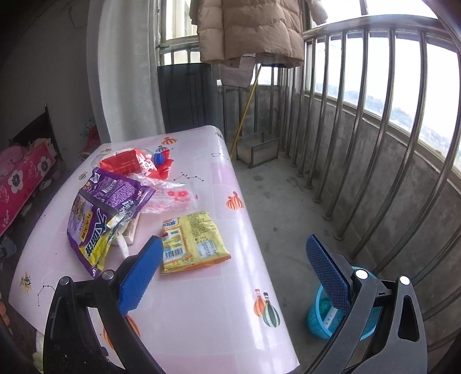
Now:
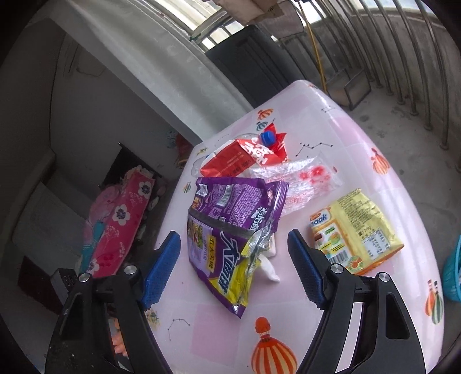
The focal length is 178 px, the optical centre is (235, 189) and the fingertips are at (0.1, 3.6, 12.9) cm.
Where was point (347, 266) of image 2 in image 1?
[180, 257]
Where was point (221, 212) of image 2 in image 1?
[103, 196]
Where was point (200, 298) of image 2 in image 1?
[68, 266]
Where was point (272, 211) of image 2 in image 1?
[137, 204]
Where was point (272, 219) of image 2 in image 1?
[134, 210]
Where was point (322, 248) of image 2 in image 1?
[165, 243]
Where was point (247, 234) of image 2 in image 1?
[115, 212]
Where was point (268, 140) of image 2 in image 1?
[158, 160]
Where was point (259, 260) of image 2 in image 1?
[118, 234]
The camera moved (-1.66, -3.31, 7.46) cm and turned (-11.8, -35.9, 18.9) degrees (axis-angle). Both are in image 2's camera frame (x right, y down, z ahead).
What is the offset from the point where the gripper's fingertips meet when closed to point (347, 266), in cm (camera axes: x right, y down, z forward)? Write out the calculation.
In image 1: (180, 257)
Lens distortion: too large to triangulate
Depth by eye ≈ 12.7 cm
Right of the camera ≈ 10.1 cm
Down from the camera ≈ 7.0 cm
From the fingertips = (right, down, depth) - fingertips = (10.1, 7.0, 12.7) - (0.1, 3.6, 12.9) = (10.0, 3.4, -0.2) cm
If I closed now, would that point be between the fingertips? no
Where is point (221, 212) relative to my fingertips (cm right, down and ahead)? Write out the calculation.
In image 1: (103, 196)
Lens distortion: too large to triangulate
Depth by eye ≈ 21.6 cm
Right of the camera = (x - centre x) · depth / focal length = (221 - 235) · 21.6 / 178 = -1.7 cm
Down from the camera = (y - centre y) · depth / focal length = (212 - 189) · 21.6 / 178 = 2.8 cm
From the fingertips = (right, down, depth) - fingertips = (-1.7, 2.8, 21.6) - (0.1, 3.6, 12.9) = (-1.8, -0.8, 8.7) cm
If I closed now, would that point be between the fingertips? no
